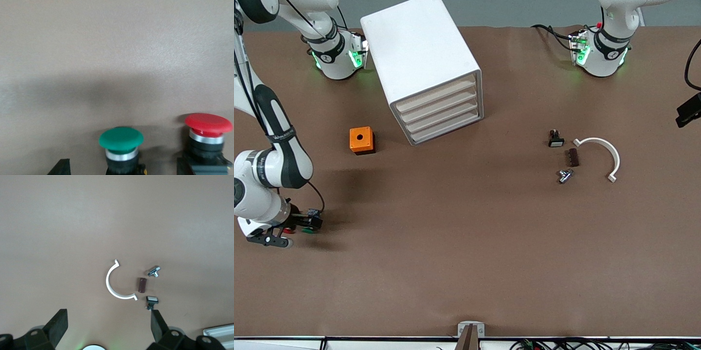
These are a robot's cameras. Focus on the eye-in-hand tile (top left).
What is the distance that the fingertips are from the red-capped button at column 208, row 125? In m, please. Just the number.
0.081

